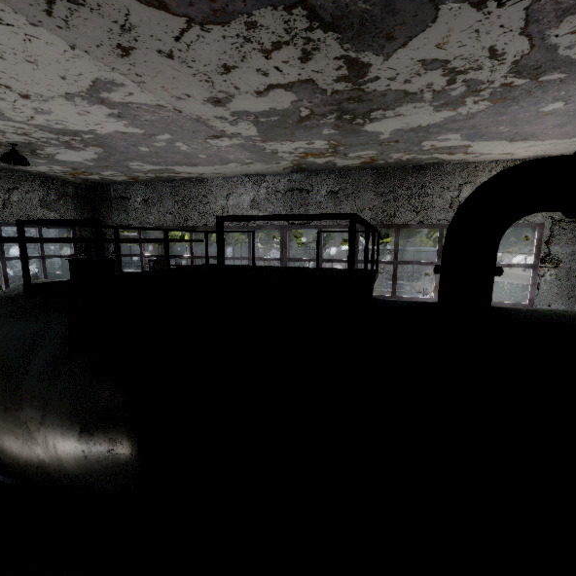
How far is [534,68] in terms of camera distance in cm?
427

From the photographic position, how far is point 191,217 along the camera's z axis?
12648 millimetres

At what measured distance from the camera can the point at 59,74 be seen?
4.65m

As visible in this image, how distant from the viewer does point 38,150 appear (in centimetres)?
862

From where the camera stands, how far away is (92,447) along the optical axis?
12.1 ft

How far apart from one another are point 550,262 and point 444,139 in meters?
5.07

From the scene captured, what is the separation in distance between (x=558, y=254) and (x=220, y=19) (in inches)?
404

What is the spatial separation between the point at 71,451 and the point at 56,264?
40.2 meters

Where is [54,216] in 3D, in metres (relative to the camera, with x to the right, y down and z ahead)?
(-9.27, -2.87, 12.61)

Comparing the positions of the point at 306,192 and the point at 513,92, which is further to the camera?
the point at 306,192

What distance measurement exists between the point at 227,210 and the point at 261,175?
6.18ft

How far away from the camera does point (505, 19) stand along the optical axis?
3.35 m

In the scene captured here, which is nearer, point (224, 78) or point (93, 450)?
point (93, 450)

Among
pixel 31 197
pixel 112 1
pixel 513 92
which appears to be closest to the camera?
pixel 112 1

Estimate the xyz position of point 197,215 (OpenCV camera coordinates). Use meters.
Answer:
(-3.62, -2.92, 12.54)

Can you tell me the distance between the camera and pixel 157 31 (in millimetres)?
3661

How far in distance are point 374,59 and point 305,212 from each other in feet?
22.9

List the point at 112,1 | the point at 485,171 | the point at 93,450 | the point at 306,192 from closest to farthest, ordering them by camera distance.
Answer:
the point at 112,1 < the point at 93,450 < the point at 485,171 < the point at 306,192

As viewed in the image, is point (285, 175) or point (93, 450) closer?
point (93, 450)

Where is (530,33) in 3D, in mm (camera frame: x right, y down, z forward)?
(2805, -2943, 3562)

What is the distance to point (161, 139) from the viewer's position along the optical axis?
7569 millimetres

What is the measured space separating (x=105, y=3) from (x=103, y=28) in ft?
1.51

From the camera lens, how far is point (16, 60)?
4.31 meters
